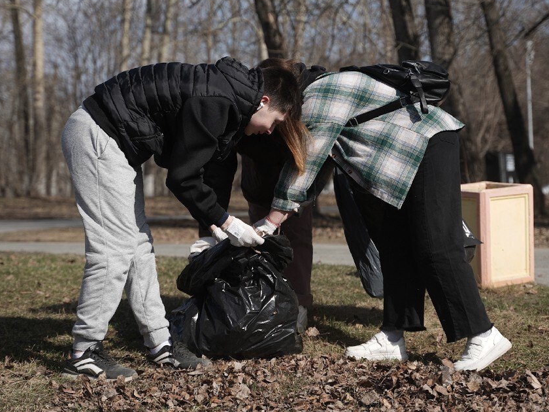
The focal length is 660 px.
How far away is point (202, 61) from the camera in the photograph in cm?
2158

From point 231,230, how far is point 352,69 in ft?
3.42

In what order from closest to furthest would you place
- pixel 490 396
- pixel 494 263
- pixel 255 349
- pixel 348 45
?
pixel 490 396, pixel 255 349, pixel 494 263, pixel 348 45

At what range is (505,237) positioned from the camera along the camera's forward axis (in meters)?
5.37

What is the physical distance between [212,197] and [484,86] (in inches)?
914

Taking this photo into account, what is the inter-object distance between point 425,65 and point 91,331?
2.17 metres

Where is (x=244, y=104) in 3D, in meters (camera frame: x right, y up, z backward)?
(-0.14, 0.47, -3.06)

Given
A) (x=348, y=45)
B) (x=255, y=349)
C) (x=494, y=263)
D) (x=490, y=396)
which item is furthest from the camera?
(x=348, y=45)

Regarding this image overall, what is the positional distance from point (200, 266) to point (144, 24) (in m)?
19.4

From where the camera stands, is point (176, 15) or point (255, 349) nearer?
point (255, 349)

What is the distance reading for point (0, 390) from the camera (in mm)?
3349

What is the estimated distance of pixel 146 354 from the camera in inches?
153

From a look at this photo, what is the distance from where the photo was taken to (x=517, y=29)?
13893mm

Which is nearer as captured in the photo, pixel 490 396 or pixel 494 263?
pixel 490 396

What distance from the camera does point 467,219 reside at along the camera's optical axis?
5371 mm

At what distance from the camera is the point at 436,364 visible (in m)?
3.54

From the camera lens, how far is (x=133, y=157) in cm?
325

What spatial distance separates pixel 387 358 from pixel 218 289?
102cm

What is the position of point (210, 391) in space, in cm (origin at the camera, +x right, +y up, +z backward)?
(-31, -89, -317)

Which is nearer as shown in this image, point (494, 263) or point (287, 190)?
point (287, 190)

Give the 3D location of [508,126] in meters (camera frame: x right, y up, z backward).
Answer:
(5.03, 1.71, -14.01)

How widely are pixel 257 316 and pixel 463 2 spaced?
953 centimetres

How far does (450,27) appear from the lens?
10.9 m
